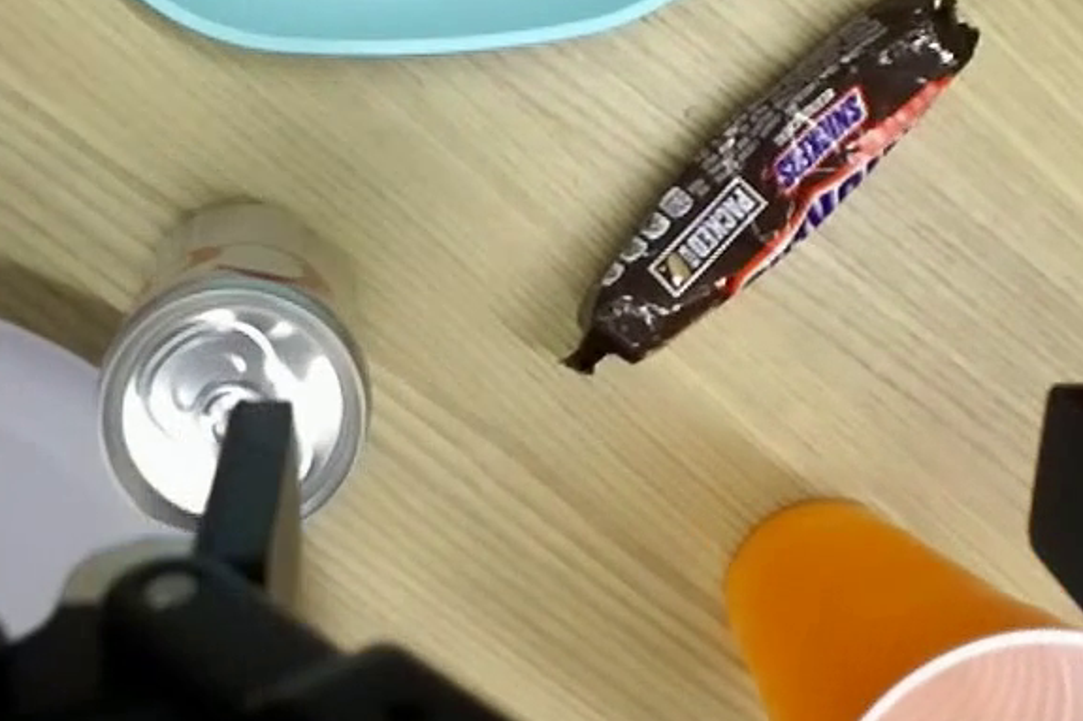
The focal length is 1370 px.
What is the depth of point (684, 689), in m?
0.42
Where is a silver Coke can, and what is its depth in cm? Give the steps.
Pixel: (234, 337)
Endpoints: (99, 378), (354, 350)
Apparent size = √((354 − 99)² + (378 − 350)²) = 257 px
Physical size ≈ 5.1 cm
Depth = focal length × physical size / apparent size = 1370 × 5.1 / 257 = 27.2 cm
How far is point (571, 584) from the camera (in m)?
0.41
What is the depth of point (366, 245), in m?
0.38
